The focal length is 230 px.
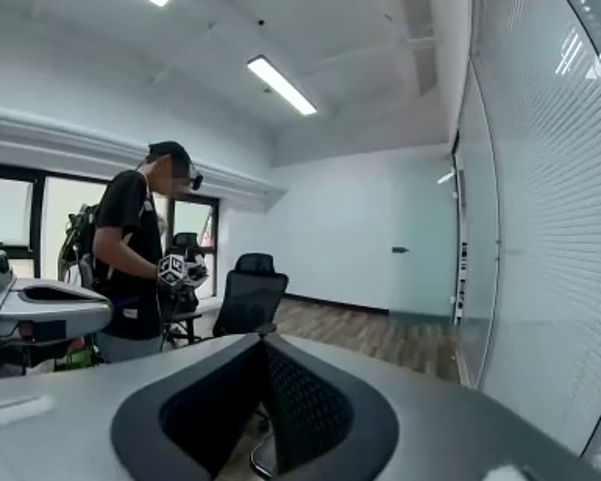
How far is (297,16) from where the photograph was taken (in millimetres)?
1619

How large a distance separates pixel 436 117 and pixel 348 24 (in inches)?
66.75

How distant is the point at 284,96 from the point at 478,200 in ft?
6.576

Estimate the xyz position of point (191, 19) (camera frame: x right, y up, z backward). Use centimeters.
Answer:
(-94.4, 199.1, -145.0)

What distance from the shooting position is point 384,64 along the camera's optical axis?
2.304 metres

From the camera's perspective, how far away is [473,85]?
1.120 meters

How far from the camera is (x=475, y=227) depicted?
1658 mm

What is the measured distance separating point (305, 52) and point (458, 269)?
10.096 ft

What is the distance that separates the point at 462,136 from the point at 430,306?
80.40 inches

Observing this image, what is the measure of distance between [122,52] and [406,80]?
3.290m

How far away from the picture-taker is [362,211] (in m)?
3.144

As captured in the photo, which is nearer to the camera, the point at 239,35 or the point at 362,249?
the point at 239,35

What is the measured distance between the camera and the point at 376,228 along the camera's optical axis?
3.074 m

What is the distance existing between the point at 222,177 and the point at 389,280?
245.4cm

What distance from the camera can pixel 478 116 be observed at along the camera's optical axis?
119.7 cm

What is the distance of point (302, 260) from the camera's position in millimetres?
3553

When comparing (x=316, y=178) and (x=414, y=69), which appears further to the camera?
(x=316, y=178)

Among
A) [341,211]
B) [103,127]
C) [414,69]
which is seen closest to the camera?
[103,127]

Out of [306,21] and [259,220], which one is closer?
[306,21]

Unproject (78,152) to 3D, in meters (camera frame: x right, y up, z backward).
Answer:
(-1.909, 0.737, -1.430)

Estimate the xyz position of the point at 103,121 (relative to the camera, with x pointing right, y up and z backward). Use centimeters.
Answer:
(-184.7, 111.1, -160.1)

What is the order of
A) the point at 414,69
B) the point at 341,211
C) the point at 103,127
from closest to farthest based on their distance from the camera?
the point at 103,127 < the point at 414,69 < the point at 341,211

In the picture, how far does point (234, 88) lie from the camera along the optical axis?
2.562 metres
